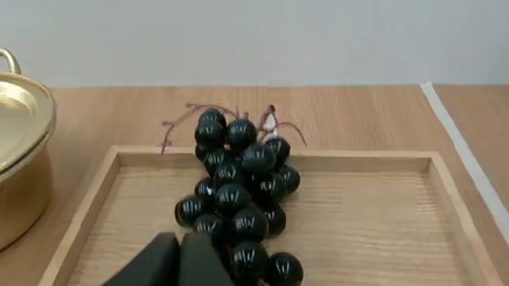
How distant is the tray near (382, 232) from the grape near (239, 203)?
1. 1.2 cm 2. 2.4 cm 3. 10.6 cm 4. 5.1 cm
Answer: 3
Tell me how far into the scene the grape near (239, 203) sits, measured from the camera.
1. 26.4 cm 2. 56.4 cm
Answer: 1
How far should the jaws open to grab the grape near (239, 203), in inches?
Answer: 0.8 in.
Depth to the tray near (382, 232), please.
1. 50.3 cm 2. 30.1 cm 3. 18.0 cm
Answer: 2
